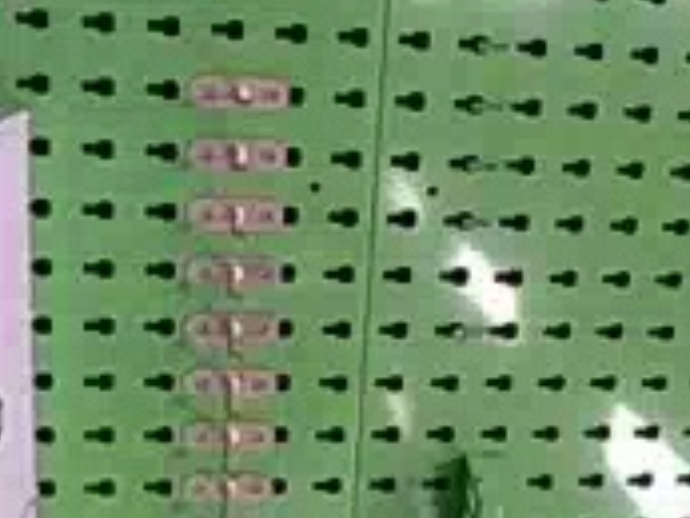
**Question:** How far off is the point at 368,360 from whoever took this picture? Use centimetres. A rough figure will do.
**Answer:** About 76 centimetres from the camera.

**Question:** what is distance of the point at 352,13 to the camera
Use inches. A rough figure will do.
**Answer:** Close to 27 inches.

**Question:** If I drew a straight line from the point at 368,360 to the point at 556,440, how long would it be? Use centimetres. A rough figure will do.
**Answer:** About 20 centimetres apart.

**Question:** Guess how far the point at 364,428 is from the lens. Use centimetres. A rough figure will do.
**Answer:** Around 78 centimetres.

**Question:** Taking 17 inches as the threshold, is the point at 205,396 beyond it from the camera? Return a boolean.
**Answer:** true

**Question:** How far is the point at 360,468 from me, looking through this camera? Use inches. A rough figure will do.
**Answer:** It's roughly 31 inches from the lens.

